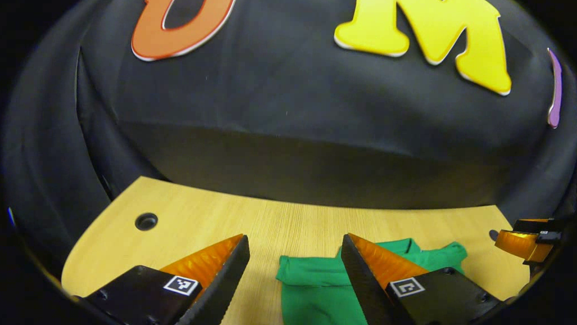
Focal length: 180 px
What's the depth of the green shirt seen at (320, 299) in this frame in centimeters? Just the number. 20.6
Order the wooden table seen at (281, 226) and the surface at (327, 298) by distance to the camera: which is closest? surface at (327, 298)
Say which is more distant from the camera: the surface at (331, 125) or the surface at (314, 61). surface at (331, 125)
